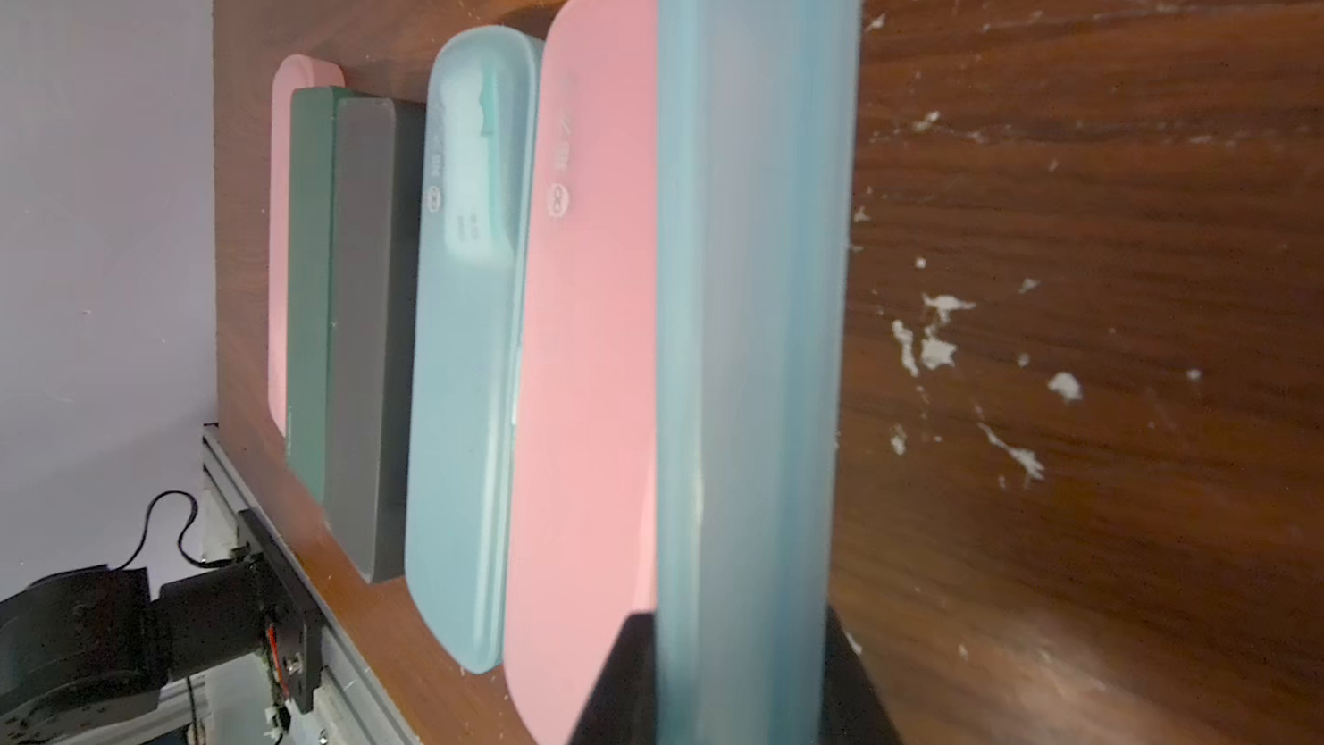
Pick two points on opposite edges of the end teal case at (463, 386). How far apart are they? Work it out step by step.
Physical span ~ 21.7 cm
Opposite edges: (446, 648), (488, 27)
Apparent span = sqrt((488 - 446)**2 + (648 - 27)**2) = 622 px
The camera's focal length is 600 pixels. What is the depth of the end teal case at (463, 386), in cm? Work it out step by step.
Distance from the camera = focal length * physical span / apparent span = 600 * 21.7 / 622 = 20.9 cm
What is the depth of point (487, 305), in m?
0.209
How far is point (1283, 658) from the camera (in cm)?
8.9
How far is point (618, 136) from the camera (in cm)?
16.1
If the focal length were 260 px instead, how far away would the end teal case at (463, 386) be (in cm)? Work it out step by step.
Distance from the camera = focal length * physical span / apparent span = 260 * 21.7 / 622 = 9.1 cm
